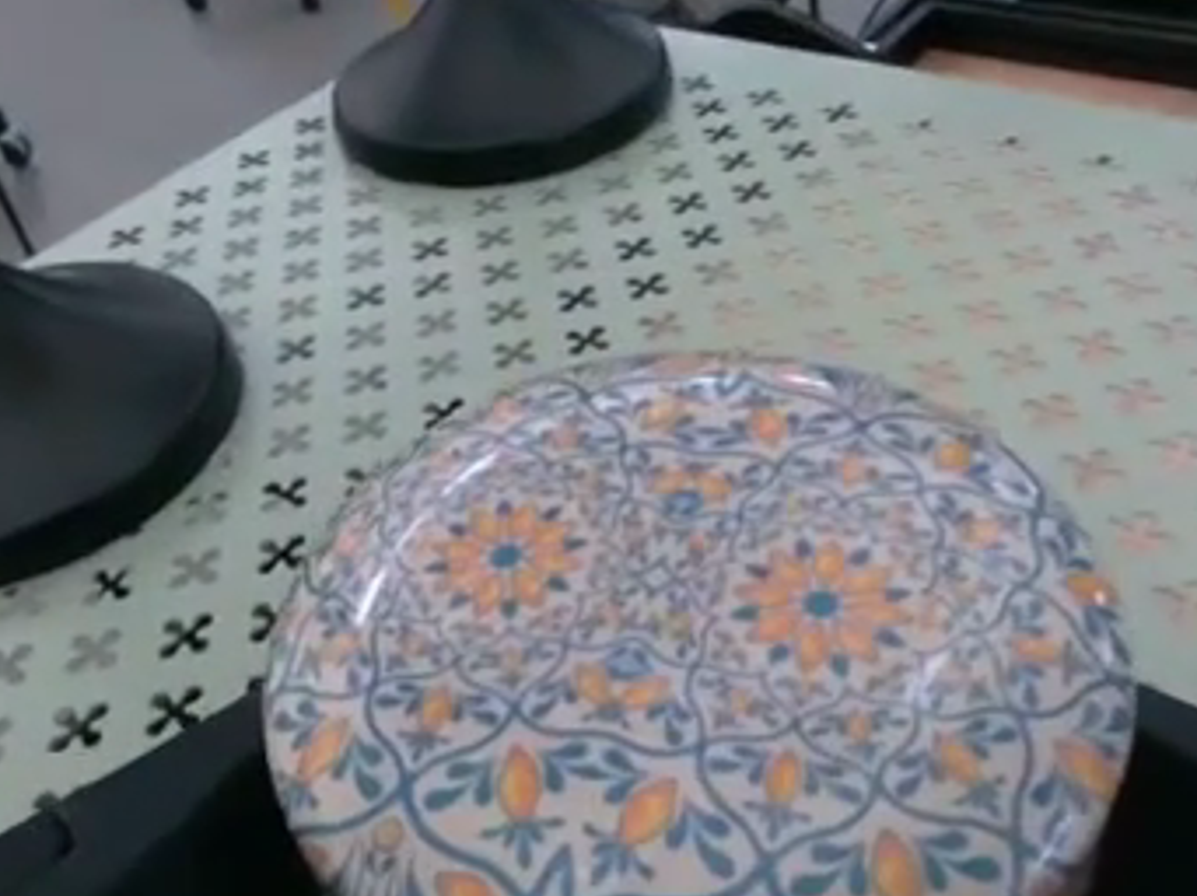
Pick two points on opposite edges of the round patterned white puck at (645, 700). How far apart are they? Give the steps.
Actual span ≈ 6.1 cm
Endpoints: (272, 658), (1127, 756)
Span in pixels = √((1127 - 272)² + (756 - 658)²) = 861 px
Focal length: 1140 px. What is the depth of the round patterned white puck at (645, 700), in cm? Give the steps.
Depth = focal length × actual span / span in pixels = 1140 × 6.1 / 861 = 8.1 cm
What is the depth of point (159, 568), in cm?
14.7
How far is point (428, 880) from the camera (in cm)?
7.4
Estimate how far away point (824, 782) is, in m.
0.074
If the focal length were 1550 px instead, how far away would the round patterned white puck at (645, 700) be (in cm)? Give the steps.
Depth = focal length × actual span / span in pixels = 1550 × 6.1 / 861 = 11.0 cm
